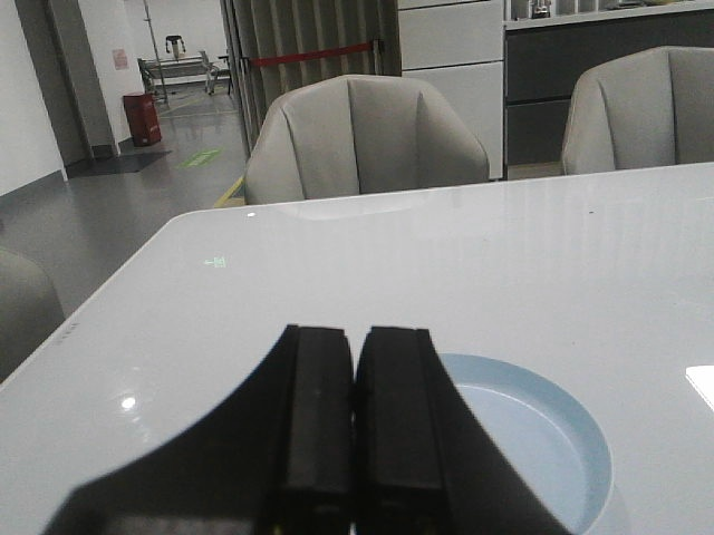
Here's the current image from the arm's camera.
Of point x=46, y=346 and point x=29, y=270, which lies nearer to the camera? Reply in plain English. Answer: Should be point x=46, y=346.
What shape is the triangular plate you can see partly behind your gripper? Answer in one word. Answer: Round
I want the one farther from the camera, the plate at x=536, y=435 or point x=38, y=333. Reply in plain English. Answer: Point x=38, y=333 is farther.
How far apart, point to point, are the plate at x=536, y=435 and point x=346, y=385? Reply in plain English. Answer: 300 mm
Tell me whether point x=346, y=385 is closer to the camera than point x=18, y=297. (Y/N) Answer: Y
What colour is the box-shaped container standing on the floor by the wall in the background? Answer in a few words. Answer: Red
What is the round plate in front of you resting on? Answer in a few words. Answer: On the table
